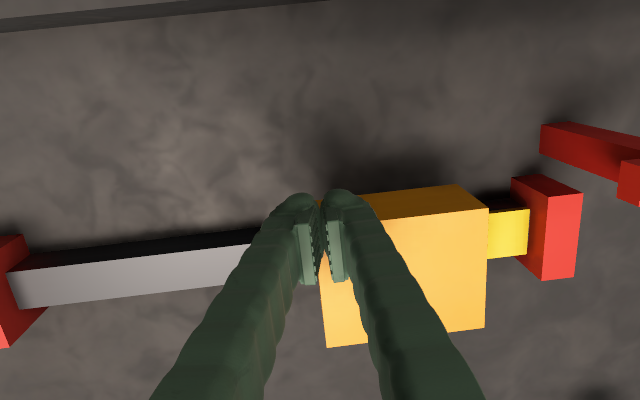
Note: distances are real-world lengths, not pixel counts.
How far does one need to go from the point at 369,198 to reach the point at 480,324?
4.30 inches

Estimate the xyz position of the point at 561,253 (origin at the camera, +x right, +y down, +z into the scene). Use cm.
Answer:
(17.0, 3.8, 29.3)

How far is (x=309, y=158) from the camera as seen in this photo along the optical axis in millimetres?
309

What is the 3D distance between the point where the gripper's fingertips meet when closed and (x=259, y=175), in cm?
9.7

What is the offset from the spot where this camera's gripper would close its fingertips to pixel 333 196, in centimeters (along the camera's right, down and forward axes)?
(0.6, -1.8, -1.3)

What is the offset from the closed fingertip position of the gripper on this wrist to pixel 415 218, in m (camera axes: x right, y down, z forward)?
(0.055, -0.005, 0.010)

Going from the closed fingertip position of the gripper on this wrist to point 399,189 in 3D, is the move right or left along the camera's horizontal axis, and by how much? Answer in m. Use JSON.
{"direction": "right", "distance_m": 0.060}

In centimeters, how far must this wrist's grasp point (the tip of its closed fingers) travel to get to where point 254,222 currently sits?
10.3

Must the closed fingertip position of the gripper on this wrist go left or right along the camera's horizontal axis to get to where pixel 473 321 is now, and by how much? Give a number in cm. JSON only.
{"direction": "right", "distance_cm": 9.9}

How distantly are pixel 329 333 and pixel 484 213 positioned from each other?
4.77 inches

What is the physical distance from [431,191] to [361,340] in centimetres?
10.9

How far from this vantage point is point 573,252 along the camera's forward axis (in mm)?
293

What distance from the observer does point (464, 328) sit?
0.27 m

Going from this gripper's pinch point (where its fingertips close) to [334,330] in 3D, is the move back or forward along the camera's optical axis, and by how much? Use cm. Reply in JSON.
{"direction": "forward", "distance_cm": 3.1}

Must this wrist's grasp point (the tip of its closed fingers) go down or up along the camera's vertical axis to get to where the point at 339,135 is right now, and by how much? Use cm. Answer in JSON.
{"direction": "up", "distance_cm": 6.4}

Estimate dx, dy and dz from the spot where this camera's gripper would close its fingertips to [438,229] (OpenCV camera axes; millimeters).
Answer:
(69, 1, 14)

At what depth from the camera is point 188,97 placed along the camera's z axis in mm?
289

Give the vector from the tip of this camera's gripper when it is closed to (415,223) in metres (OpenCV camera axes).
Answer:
(0.055, -0.002, 0.011)

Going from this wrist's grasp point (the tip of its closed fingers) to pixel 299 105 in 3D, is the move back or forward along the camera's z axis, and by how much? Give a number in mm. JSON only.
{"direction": "forward", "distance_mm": 63}

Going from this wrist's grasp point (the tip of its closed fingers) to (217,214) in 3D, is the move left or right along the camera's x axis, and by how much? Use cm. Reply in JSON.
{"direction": "left", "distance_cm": 8.0}
